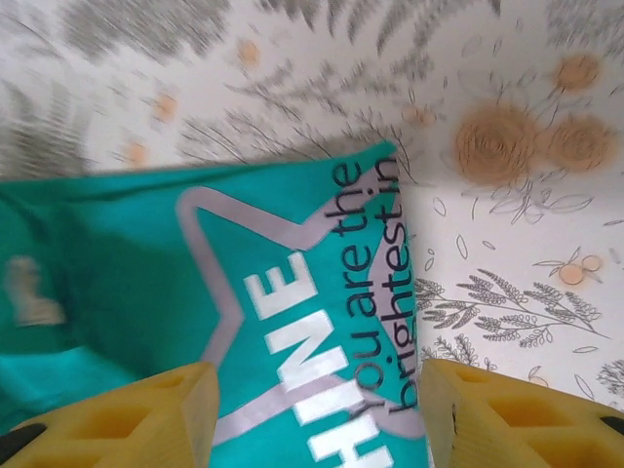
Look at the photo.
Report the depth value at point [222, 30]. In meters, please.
0.234

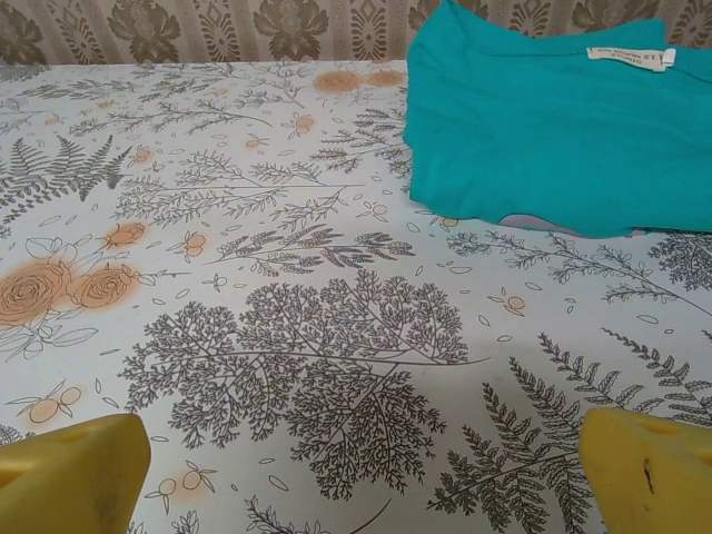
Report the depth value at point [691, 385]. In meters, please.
0.177

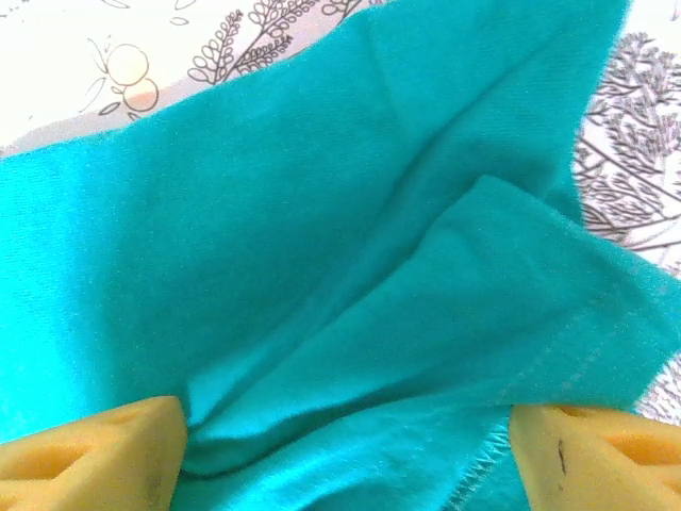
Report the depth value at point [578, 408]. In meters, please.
0.081

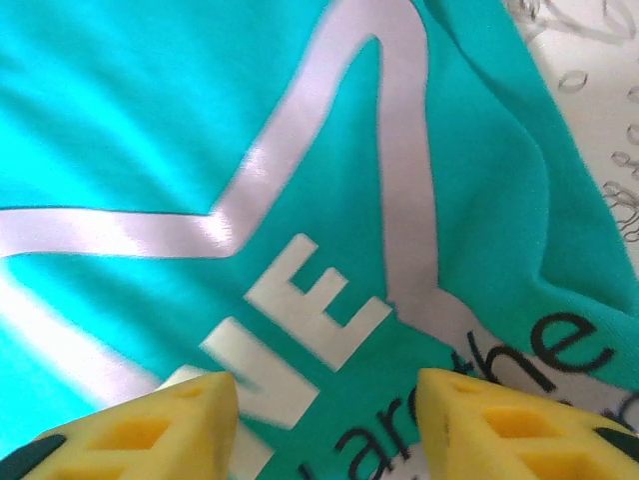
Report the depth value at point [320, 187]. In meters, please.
0.105

